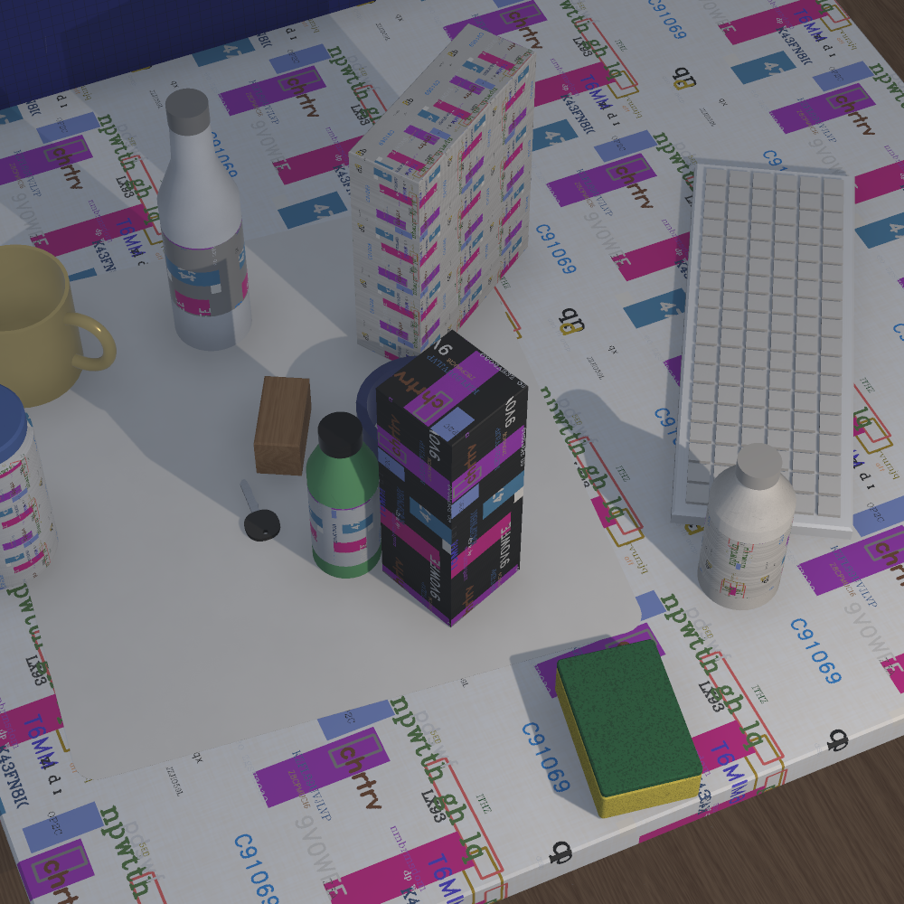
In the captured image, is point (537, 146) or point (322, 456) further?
point (537, 146)

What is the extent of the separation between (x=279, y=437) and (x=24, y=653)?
239 mm

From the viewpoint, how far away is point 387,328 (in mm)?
1696

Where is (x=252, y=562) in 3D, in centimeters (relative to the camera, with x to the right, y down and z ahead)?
(-14.3, 7.9, 160.8)

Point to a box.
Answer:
[451,475]

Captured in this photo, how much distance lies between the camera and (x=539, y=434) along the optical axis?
1680mm

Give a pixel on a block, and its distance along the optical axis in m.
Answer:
[282, 426], 1.637 m

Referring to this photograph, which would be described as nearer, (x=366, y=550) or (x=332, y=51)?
(x=366, y=550)

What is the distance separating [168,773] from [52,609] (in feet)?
0.52

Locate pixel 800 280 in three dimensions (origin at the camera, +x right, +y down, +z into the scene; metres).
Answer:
(0.272, -0.134, 1.753)

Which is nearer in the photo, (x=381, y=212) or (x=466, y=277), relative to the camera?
(x=381, y=212)

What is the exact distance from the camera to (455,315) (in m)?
1.72

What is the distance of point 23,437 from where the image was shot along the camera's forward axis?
1.50 metres

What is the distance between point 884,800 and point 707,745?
41.07 inches

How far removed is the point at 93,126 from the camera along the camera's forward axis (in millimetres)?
1880

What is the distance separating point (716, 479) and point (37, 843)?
51.4cm

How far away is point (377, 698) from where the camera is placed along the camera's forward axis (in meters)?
1.54

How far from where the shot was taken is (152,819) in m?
1.48

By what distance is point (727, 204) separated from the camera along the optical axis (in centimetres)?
180.7
